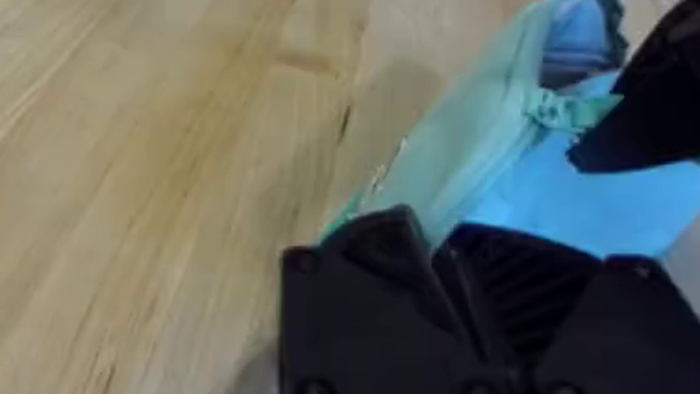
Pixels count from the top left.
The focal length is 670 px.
Prompt: How much distance separates the camera from point (69, 385)?
Options: 211 mm | 595 mm | 298 mm | 421 mm
Response: 211 mm

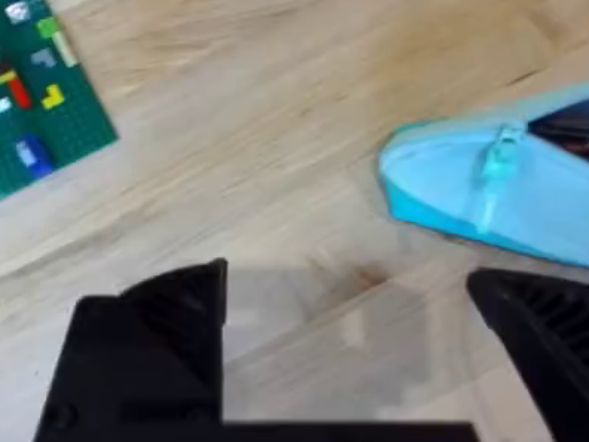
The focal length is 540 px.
Prompt: How much distance separates the camera from the bag @ (528, 183)?
Options: 368 mm | 189 mm | 97 mm
Response: 368 mm

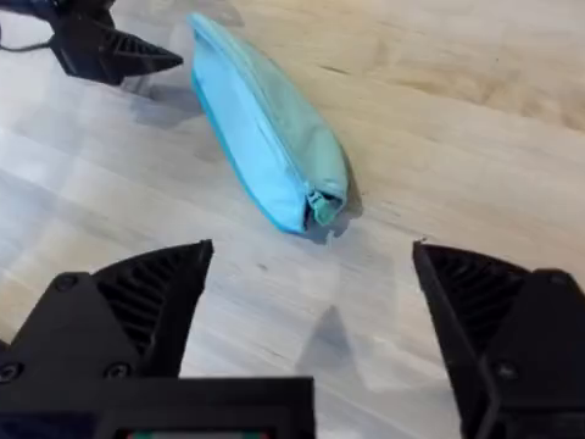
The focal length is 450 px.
Prompt: How much distance separates the camera from point (179, 185)?
Options: 208 mm | 455 mm
Response: 455 mm

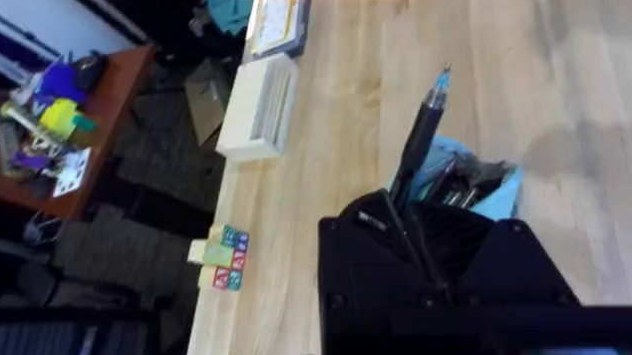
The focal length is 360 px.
Prompt: How much distance separates the camera from point (275, 163)?
Options: 1141 mm | 643 mm | 2027 mm
Response: 643 mm

